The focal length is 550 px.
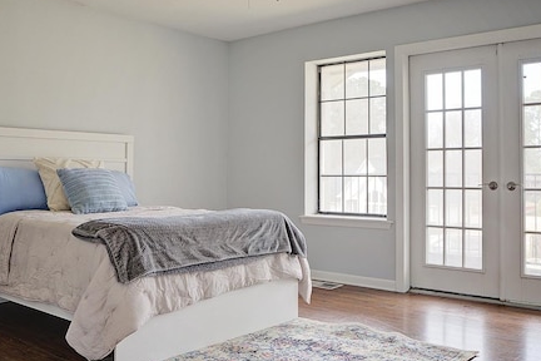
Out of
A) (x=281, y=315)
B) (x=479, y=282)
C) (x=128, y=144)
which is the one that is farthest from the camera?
(x=128, y=144)

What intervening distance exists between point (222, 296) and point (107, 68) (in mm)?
2708

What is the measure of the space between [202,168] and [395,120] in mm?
2167

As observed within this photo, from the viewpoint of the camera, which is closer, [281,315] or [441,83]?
[281,315]

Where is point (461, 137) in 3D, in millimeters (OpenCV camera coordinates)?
(1585, -358, 4484)

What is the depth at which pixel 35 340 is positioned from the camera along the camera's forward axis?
352 cm

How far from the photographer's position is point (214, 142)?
6034 mm

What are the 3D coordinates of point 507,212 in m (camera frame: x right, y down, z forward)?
(1.85, 0.25, 4.22)

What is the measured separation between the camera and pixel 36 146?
4.56 metres

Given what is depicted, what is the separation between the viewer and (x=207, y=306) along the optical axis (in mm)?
3241

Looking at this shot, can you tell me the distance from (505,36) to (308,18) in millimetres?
1839

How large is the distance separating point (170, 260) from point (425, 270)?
254cm

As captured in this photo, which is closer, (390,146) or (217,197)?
(390,146)

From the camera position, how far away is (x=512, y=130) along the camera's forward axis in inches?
165

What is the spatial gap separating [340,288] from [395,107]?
1675 mm

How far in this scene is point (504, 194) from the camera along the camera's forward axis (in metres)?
4.24

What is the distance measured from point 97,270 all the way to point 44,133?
2110mm

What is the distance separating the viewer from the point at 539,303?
4078mm

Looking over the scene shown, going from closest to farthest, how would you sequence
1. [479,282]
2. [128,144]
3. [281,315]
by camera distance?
[281,315] → [479,282] → [128,144]

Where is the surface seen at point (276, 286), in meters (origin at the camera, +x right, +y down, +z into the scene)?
(0.04, 0.69, 3.69)

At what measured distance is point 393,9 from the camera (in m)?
4.81

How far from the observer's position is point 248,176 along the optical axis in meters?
5.96
